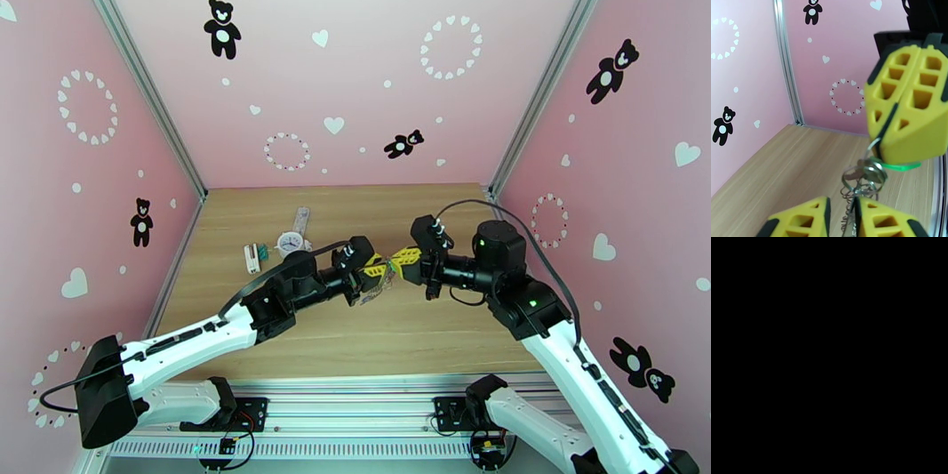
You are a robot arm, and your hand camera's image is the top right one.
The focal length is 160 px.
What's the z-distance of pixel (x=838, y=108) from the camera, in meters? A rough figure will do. About 0.76 meters.
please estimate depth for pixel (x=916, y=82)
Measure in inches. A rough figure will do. About 3 inches.
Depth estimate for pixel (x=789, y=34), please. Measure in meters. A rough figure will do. About 0.70 meters.
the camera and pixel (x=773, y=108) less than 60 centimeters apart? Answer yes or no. No.
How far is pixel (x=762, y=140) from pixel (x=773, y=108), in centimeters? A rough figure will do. About 16 centimeters.
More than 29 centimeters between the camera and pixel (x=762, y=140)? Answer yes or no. Yes.
